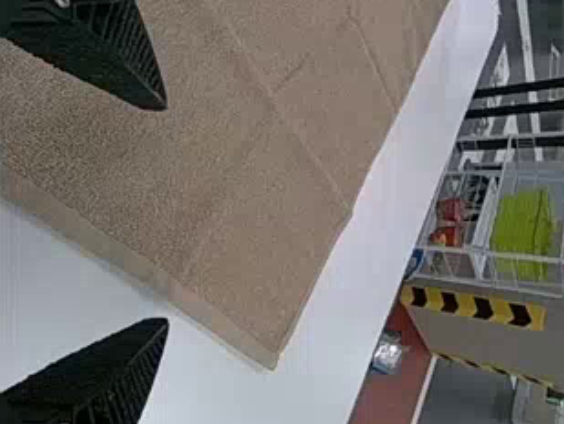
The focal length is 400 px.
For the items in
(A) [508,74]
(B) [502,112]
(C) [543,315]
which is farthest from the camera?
(A) [508,74]

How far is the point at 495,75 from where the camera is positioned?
402.6 centimetres

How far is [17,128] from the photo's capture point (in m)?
0.238

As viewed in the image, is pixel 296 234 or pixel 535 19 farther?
pixel 535 19

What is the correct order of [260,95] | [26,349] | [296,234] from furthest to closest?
[296,234] > [260,95] > [26,349]

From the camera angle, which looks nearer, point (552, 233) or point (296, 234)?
point (296, 234)

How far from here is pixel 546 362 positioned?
210.2 cm

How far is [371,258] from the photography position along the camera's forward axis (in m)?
0.532

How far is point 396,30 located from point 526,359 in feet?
7.776

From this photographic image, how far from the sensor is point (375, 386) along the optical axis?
220.4 centimetres

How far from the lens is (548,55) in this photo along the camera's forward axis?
21.364 ft

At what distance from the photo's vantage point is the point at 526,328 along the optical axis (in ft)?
6.356

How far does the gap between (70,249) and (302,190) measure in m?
0.226

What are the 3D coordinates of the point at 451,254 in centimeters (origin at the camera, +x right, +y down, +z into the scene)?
(89.0, 22.5, 198.6)

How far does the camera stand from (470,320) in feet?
7.268

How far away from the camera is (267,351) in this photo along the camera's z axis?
392mm

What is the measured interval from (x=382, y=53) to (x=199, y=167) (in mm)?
343

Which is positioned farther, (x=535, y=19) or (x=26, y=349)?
(x=535, y=19)

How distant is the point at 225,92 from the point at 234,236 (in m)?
0.124

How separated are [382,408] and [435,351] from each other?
694 millimetres

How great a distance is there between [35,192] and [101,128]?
0.056 metres

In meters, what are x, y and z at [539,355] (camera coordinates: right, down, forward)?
(1.469, 0.821, 2.096)

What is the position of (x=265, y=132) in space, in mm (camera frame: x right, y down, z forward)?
(-14, -75, 379)
